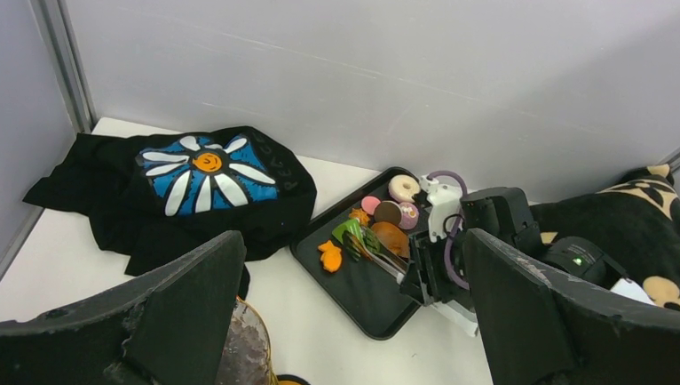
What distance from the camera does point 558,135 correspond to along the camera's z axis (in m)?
0.763

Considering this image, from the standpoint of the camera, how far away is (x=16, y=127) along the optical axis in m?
0.563

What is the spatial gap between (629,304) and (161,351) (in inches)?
3.97

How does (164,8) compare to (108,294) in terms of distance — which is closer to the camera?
(108,294)

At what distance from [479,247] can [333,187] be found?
2.167ft

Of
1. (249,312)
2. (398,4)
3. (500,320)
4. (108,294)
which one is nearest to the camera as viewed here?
(108,294)

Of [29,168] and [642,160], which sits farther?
[642,160]

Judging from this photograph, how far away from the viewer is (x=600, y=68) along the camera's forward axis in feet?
2.111

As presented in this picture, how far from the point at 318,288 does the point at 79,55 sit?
1.794 feet

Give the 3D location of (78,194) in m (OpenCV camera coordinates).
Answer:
(-0.409, 0.003, 0.617)

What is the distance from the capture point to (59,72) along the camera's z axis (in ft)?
2.083

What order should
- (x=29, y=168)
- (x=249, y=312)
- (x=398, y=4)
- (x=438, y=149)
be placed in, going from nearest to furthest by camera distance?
1. (x=249, y=312)
2. (x=398, y=4)
3. (x=29, y=168)
4. (x=438, y=149)

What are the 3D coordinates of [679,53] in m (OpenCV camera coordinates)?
(0.581, -0.237, 0.621)

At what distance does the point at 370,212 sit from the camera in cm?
75.6

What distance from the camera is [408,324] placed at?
2.126 feet

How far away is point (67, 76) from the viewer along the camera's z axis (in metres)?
0.649

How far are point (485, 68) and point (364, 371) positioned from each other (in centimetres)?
53.5

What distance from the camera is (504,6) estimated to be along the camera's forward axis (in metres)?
0.569

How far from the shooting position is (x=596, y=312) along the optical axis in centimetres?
6.9

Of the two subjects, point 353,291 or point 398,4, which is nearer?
point 398,4

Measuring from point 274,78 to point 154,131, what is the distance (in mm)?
264

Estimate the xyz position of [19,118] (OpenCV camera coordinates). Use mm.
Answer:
(-459, -106, 568)

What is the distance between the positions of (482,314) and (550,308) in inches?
1.84
